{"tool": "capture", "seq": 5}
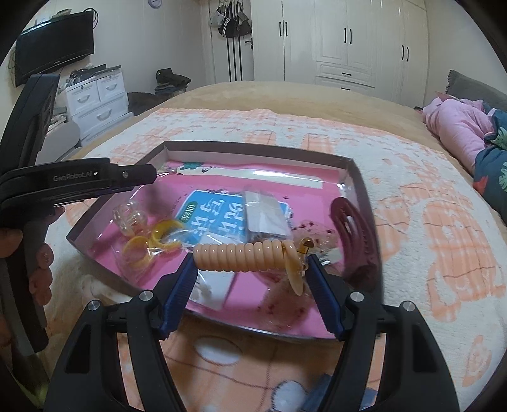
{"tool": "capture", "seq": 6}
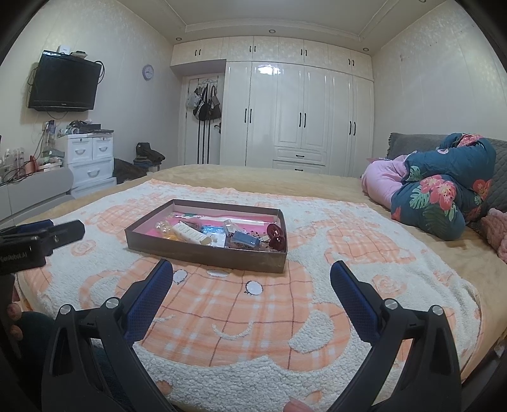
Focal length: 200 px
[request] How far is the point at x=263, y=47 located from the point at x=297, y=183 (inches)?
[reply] 101.7in.
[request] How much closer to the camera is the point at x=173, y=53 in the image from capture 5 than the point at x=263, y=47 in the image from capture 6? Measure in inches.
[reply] 15.9in.
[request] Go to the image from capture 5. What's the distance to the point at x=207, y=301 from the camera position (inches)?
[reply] 5.4in.
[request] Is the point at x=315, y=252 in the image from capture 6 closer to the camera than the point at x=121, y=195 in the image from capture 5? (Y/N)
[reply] N.
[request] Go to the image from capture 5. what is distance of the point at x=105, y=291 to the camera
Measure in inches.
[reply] 4.5in.
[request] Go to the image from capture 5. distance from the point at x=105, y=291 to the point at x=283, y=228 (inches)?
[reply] 6.5in.
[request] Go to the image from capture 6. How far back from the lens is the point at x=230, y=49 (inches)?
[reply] 90.1in.
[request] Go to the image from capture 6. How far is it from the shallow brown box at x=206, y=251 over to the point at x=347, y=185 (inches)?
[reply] 49.6in.
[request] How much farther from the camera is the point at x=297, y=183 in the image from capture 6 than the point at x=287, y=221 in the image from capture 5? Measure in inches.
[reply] 37.0in.
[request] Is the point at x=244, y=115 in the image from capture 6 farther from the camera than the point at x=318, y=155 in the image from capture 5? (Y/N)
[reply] Y.
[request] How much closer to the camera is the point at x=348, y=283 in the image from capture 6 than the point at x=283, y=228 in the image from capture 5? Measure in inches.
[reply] 3.6in.
